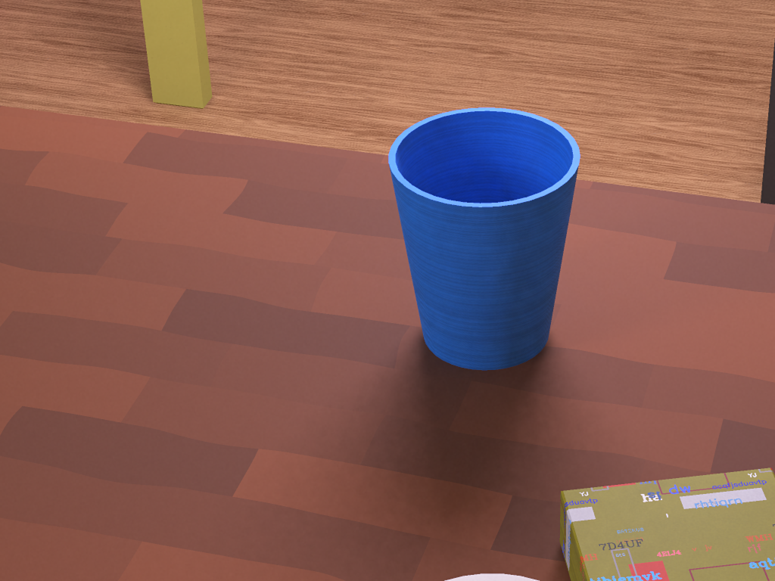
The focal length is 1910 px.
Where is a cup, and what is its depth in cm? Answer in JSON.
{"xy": [487, 247], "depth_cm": 81.9}
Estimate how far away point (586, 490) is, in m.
0.756
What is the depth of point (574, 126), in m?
2.875
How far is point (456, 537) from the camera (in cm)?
77.9
